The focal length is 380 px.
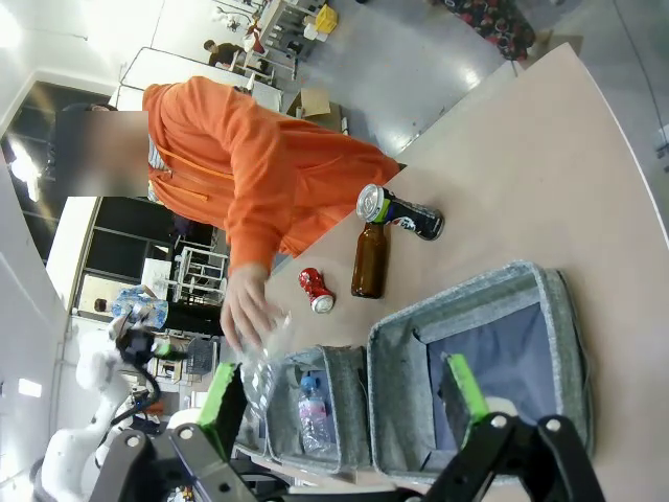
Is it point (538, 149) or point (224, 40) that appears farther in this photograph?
point (224, 40)

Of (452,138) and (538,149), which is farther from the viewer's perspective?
(452,138)

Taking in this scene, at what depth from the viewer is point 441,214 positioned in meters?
0.570

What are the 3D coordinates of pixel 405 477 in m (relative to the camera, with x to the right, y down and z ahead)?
(0.088, 0.273, 0.413)

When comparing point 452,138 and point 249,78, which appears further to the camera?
point 249,78

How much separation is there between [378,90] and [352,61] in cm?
83.4

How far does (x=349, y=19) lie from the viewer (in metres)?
3.655

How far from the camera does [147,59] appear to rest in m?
4.571

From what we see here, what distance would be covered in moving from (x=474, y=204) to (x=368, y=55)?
306.4 centimetres

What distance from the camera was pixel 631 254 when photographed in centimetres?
30.1

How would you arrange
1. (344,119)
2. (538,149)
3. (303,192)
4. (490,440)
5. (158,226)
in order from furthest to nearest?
(158,226)
(344,119)
(303,192)
(538,149)
(490,440)

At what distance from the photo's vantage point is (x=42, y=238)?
178.06 inches

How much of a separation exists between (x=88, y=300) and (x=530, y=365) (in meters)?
6.342

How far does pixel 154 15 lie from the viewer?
3990 millimetres

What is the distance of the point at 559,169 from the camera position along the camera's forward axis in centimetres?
39.7

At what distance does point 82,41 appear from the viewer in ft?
12.987

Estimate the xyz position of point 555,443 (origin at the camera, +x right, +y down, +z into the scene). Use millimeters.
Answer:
(61, 50, 82)

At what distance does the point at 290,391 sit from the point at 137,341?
0.386 meters

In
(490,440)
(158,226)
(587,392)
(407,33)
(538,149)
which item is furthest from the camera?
(158,226)

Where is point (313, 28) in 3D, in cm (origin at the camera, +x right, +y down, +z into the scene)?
(-26.9, -283.7, 399.6)

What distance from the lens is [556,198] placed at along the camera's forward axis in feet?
1.303

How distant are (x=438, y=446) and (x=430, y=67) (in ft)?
7.716

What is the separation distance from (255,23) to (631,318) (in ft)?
18.086
